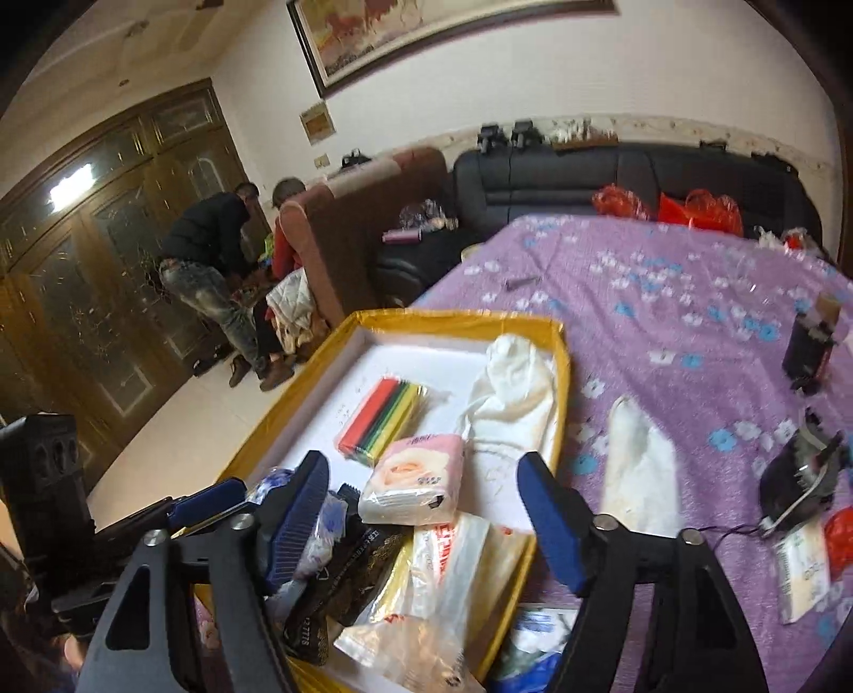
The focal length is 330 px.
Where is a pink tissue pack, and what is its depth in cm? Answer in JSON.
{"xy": [412, 477], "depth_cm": 17.8}
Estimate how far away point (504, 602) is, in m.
0.131
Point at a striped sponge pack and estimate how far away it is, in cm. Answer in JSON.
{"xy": [382, 422], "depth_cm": 25.9}
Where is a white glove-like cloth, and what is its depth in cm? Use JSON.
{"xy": [640, 469], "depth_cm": 16.3}
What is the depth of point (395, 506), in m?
0.169
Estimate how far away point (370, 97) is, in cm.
150.0
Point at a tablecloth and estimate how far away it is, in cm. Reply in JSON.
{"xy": [667, 298], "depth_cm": 30.7}
